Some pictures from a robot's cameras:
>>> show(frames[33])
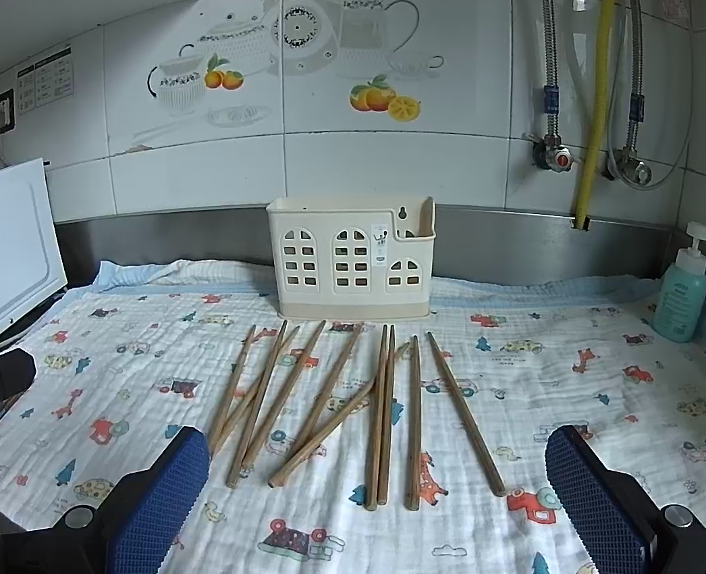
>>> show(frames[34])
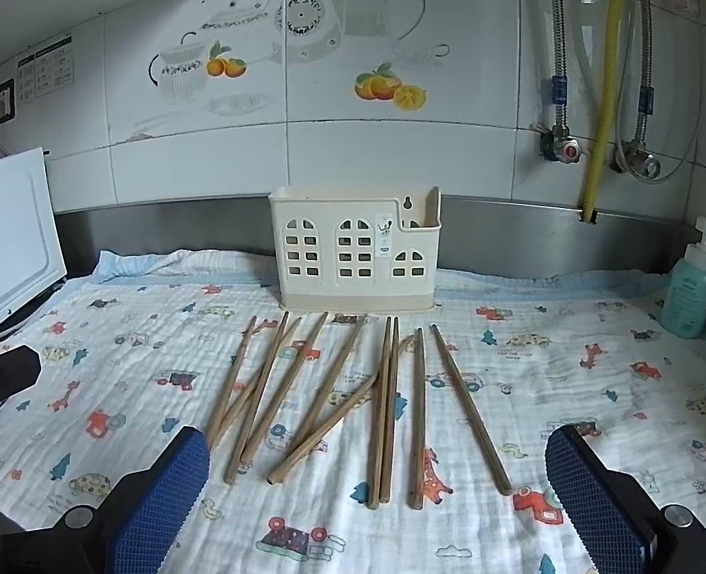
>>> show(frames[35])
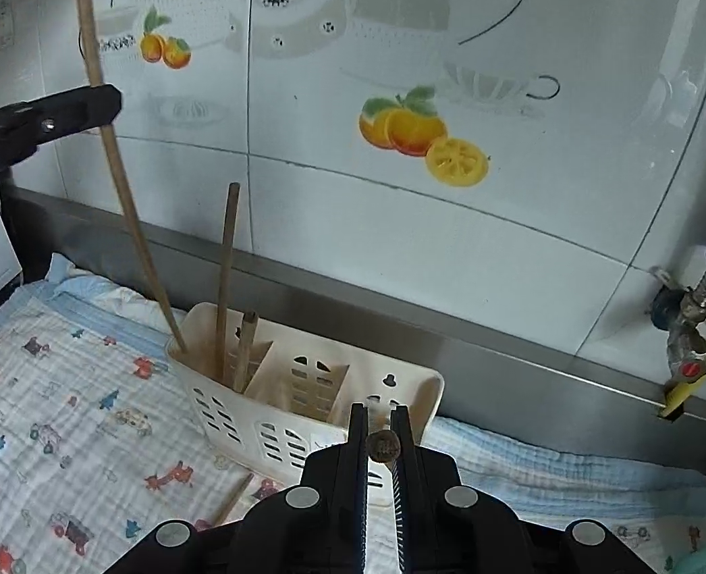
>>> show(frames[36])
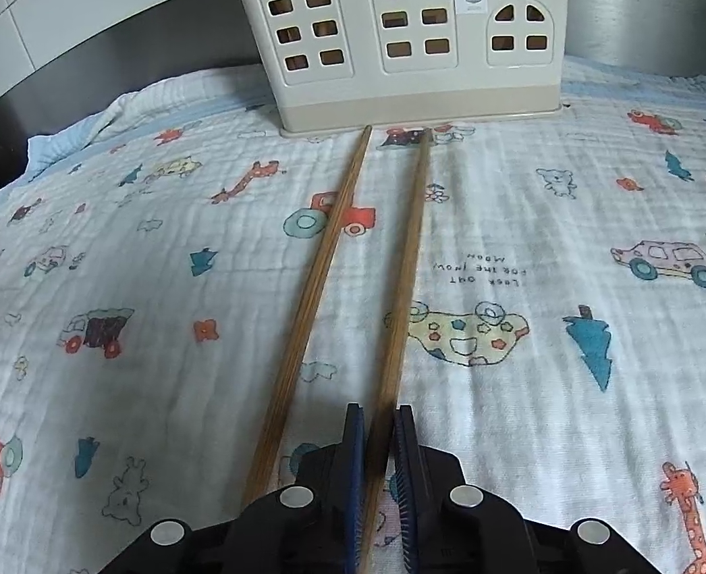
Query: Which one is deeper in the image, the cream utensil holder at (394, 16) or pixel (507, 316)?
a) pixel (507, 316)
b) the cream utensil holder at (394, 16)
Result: b
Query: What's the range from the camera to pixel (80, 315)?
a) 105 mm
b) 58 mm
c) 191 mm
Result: c
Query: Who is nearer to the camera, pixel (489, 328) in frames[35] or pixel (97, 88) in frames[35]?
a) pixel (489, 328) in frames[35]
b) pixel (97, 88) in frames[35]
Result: b
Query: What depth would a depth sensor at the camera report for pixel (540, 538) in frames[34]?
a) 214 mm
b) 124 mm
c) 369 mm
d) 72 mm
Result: a
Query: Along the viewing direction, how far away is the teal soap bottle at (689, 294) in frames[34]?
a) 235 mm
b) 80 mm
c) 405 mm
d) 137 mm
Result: c
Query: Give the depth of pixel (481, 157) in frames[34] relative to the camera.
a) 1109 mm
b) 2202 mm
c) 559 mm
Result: c
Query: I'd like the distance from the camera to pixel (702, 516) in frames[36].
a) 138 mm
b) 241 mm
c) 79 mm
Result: c
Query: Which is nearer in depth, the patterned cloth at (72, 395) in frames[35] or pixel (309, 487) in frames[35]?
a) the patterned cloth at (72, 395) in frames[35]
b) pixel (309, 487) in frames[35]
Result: b
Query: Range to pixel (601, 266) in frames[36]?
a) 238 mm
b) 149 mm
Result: b
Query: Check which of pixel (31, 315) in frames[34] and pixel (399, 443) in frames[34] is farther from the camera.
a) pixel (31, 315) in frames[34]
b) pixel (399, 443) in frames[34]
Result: a
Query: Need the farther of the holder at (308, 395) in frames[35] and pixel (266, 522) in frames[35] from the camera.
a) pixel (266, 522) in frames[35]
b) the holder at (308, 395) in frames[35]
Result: b
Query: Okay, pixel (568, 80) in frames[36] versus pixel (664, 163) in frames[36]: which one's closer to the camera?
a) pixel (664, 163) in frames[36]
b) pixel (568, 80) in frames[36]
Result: a
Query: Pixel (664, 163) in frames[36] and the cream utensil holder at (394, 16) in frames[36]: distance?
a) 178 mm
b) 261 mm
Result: a
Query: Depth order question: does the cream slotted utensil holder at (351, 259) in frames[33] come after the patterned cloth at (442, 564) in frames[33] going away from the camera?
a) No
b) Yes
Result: b
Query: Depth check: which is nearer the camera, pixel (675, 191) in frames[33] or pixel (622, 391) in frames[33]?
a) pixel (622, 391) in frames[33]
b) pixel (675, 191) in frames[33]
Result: a
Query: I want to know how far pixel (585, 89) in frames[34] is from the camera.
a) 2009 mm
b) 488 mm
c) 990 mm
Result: b
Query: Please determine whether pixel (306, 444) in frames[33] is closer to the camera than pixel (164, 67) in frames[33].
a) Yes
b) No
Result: a
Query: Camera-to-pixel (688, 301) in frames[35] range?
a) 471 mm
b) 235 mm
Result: b
